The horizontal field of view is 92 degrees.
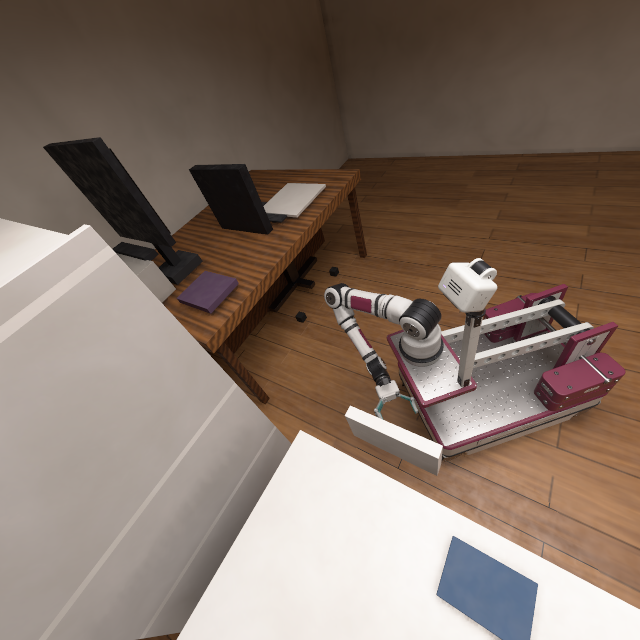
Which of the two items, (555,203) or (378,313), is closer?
(378,313)

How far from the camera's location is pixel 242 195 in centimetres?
179.9

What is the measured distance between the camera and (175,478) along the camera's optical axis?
0.91 metres

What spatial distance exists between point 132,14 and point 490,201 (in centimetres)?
297.5

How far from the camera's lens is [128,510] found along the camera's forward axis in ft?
2.65

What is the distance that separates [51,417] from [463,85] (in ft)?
13.08

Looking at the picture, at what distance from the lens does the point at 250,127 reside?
2791mm

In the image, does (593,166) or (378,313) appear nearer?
(378,313)

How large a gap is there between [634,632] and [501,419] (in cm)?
82.6

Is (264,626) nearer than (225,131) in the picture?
Yes

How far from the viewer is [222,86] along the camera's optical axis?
2.48m

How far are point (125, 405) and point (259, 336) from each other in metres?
1.74

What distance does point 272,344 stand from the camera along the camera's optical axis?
2.37 m

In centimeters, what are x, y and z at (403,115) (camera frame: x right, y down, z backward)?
(94.9, -232.5, -349.8)

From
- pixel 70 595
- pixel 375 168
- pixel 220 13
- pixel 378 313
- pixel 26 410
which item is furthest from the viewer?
pixel 375 168

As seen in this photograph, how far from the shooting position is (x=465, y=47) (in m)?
2.82

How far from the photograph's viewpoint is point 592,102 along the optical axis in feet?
8.76

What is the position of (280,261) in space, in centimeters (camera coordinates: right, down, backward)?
(-22.5, -33.4, -175.5)

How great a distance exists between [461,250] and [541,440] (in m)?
1.53

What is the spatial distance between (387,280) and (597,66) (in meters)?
2.44

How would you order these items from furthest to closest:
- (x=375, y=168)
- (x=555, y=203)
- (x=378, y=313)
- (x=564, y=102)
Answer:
(x=375, y=168) → (x=564, y=102) → (x=555, y=203) → (x=378, y=313)

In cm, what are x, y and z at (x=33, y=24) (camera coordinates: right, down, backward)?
(-145.3, -149.8, -156.0)

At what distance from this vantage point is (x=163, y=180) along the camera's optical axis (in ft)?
7.45
